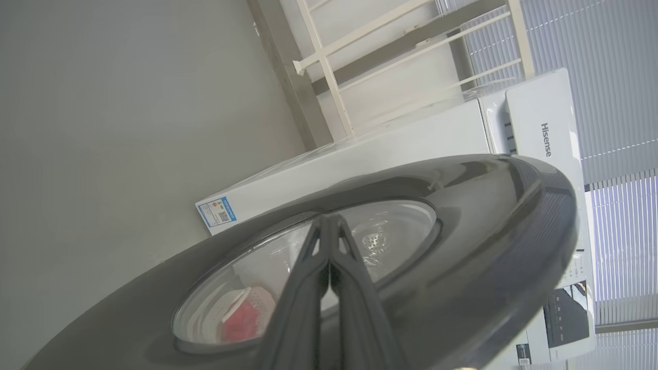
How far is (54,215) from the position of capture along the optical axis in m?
0.453
